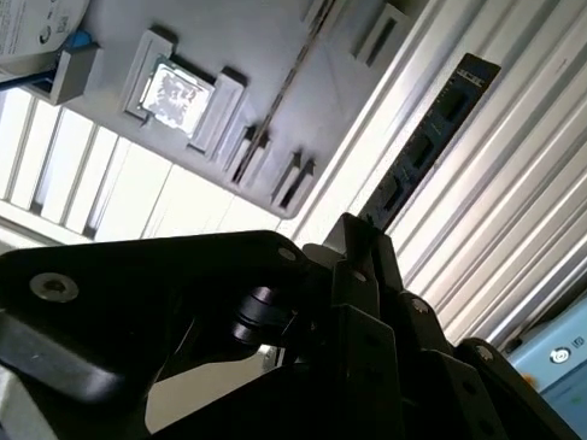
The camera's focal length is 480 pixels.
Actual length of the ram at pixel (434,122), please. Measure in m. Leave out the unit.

0.057

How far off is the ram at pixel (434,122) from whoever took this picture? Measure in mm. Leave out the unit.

143

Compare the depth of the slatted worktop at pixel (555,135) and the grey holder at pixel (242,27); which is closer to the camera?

grey holder

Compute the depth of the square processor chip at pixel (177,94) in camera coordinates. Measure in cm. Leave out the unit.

29.7

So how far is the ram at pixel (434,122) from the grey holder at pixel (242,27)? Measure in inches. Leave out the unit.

7.8

